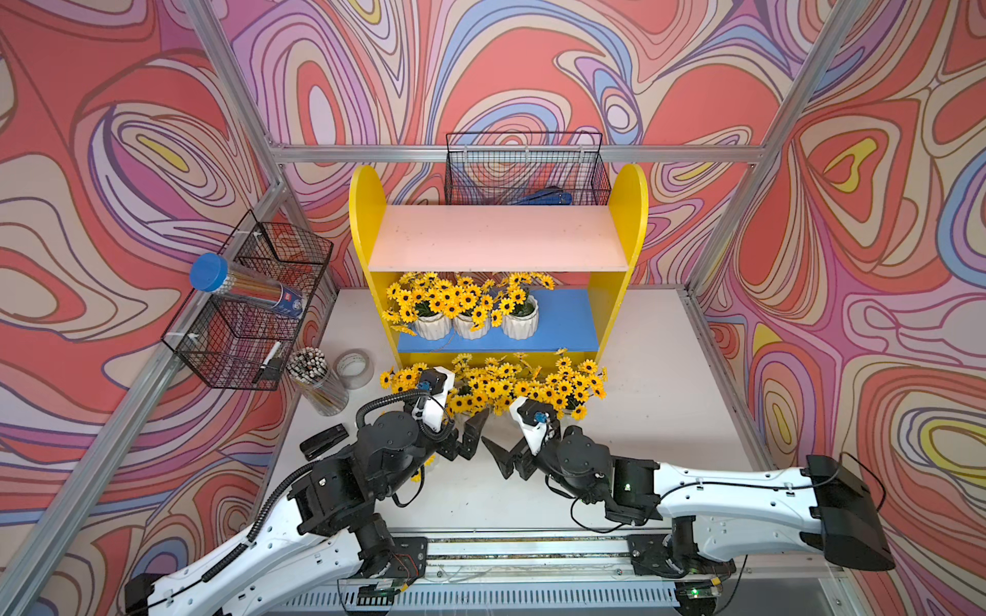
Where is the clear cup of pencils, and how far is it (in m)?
(307, 367), 0.815 m
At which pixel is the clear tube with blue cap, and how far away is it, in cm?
(291, 301), 77.0 cm
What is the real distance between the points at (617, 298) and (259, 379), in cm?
71.8
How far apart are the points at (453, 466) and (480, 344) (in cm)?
28.7
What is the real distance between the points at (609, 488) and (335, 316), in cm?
95.6
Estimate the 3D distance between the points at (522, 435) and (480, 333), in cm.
35.8
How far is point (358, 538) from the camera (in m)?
0.644
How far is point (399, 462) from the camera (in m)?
0.466
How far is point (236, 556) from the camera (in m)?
0.430
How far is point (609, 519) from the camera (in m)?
0.536
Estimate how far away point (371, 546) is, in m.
0.647
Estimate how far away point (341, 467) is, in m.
0.498
